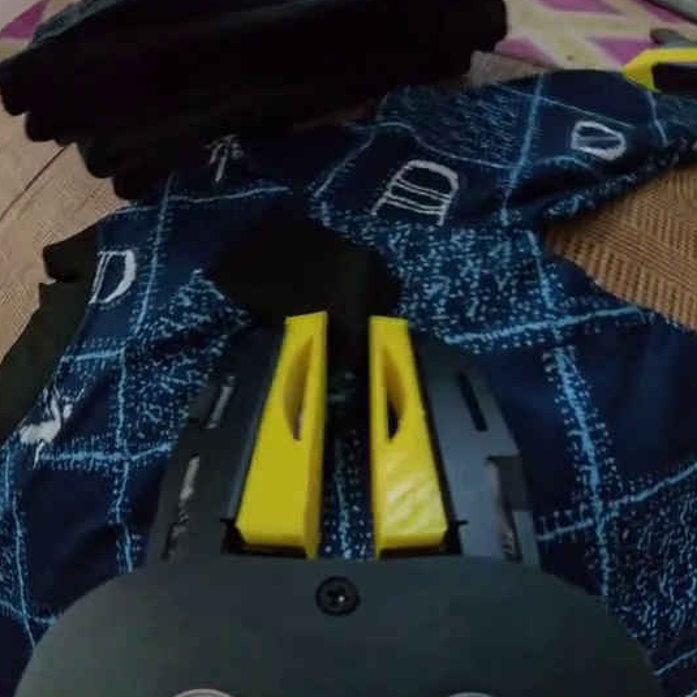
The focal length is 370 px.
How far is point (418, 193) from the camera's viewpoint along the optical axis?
0.19 meters

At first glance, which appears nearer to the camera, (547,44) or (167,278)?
(167,278)

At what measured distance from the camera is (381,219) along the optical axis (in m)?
0.18

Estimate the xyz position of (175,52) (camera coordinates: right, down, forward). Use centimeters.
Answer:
(-9.9, -16.3, 14.9)

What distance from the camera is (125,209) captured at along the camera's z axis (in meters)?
0.21

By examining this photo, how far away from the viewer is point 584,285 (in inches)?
5.81

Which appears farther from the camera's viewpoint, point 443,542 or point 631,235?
point 631,235

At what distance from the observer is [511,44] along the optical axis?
0.851 ft

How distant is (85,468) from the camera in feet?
0.50

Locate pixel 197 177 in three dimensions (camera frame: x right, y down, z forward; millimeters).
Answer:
(-98, -108, 208)

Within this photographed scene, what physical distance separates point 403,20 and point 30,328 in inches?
12.77

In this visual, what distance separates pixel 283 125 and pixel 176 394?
0.18 meters

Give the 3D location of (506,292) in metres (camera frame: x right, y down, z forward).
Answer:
(0.072, -0.025, 0.157)

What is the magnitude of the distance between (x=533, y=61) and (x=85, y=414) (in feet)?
1.43

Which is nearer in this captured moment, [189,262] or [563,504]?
[563,504]

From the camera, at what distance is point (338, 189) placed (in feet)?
0.63

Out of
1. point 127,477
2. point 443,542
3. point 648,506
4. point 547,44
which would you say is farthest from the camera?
point 547,44

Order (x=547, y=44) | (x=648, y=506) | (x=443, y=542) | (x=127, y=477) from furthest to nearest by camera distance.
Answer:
(x=547, y=44)
(x=127, y=477)
(x=648, y=506)
(x=443, y=542)

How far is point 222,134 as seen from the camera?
207mm

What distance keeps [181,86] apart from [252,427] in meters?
0.21

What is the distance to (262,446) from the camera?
0.08 metres

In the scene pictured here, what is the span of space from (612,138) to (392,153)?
5.92 inches

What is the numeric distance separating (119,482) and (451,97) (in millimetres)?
311
